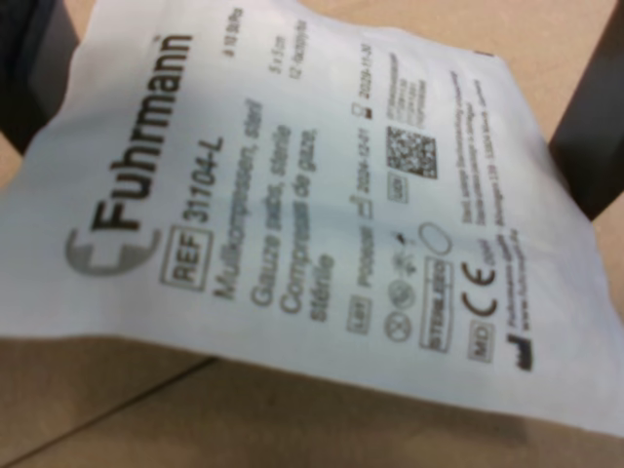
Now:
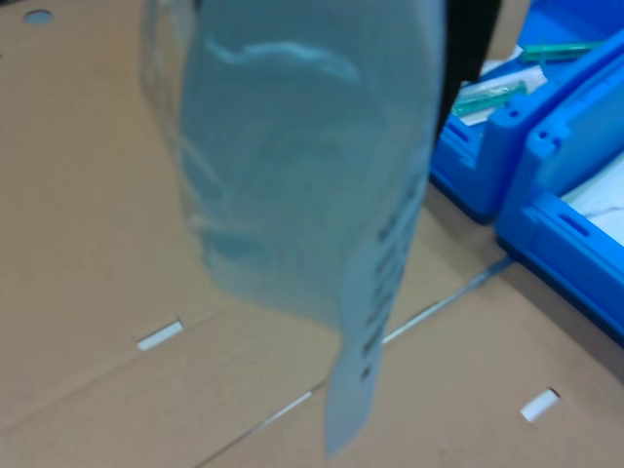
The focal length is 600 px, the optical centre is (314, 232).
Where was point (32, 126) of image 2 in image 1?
out of view
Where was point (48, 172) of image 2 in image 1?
out of view
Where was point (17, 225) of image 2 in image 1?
out of view
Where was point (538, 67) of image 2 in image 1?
out of view
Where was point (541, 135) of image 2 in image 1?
out of view
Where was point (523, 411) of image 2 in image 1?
out of view
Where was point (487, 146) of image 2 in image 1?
out of view
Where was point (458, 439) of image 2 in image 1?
out of view
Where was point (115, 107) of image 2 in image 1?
out of view
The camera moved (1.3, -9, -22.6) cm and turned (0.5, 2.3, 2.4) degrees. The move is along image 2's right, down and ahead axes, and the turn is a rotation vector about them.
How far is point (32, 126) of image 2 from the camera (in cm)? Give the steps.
Match in image 1: out of view, so can't triangulate
Estimated depth ≈ 45.9 cm
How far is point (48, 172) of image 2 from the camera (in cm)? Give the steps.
Match in image 1: out of view, so can't triangulate
Estimated depth ≈ 43.1 cm
